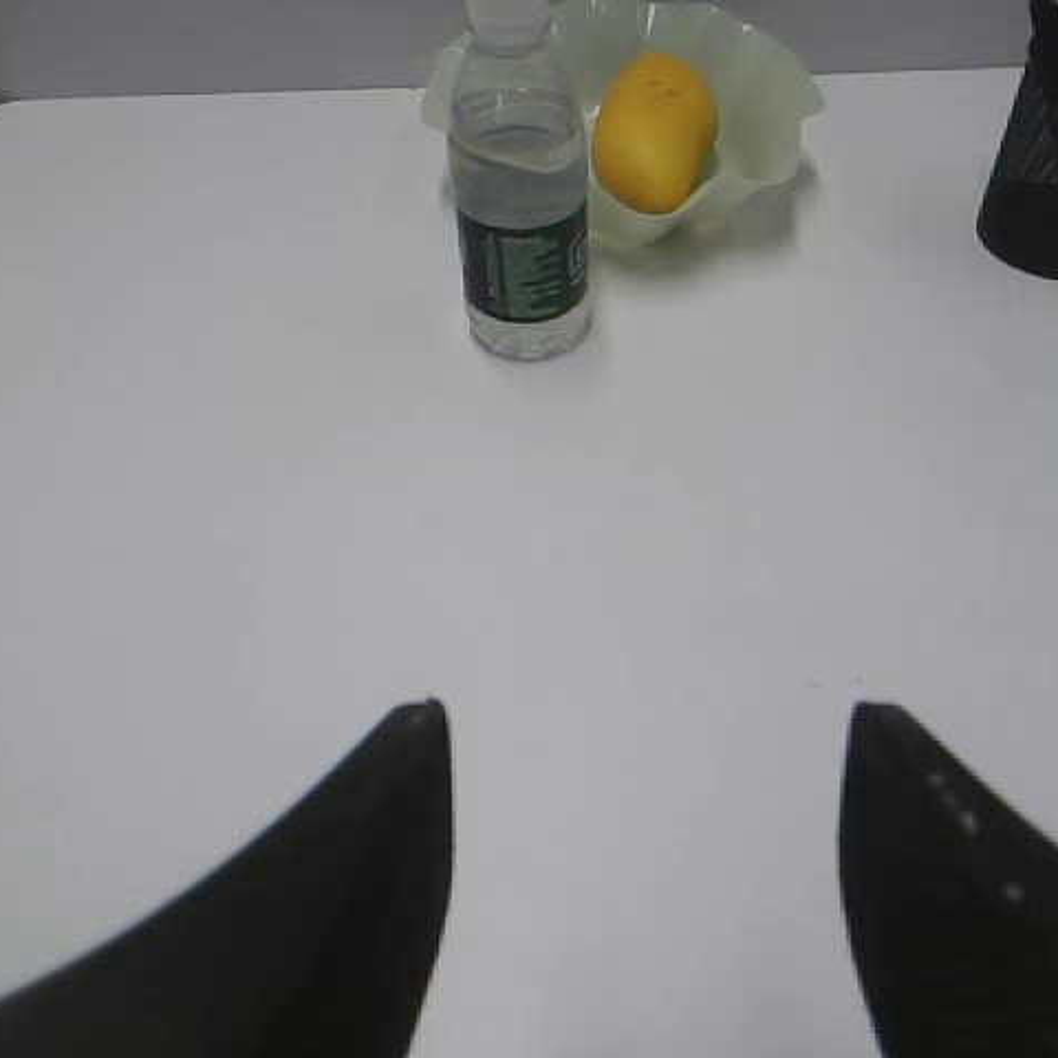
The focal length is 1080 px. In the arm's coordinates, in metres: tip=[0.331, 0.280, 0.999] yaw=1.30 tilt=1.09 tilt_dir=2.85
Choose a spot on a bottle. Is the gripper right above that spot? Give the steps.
Bottle: at (521, 221)
Spot straight below the gripper: below the image
Error right in the image: about -0.038 m
Error up in the image: about 0.329 m
Image right, in the arm's axes = (cos(yaw), sin(yaw)) = (cos(1.30), sin(1.30)) = (0.267, 0.964)
Image up, in the arm's axes = (-sin(yaw), cos(yaw)) = (-0.964, 0.267)
Move = error right * image right + error up * image up = -0.038 * (0.267, 0.964) + 0.329 * (-0.964, 0.267) = (-0.327, 0.051) m
New position = tip + move = (0.331, 0.280) + (-0.327, 0.051) = (0.004, 0.331) m
Distance to move = sqrt((-0.327)^2 + 0.051^2) = 0.331 m
Lined up (within 0.02 m)? 0.331 >= 0.02, so no
